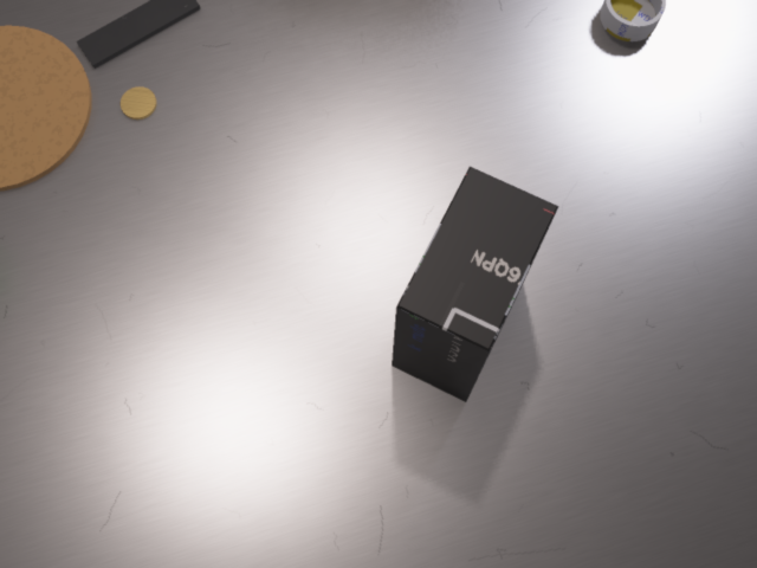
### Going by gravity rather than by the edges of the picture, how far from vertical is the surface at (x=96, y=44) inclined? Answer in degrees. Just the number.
90

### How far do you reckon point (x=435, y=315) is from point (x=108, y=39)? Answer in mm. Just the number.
261

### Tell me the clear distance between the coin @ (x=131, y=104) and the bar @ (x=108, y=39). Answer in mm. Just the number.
22

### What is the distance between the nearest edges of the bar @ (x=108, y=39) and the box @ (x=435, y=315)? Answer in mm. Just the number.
192

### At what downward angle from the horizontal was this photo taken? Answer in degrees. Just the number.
71

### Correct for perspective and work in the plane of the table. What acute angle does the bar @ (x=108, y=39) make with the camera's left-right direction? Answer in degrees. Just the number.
35

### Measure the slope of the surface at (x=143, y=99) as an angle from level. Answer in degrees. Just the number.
0

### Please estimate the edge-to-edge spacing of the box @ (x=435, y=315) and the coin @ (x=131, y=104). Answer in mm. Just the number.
171

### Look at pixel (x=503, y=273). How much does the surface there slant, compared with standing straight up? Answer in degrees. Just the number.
90

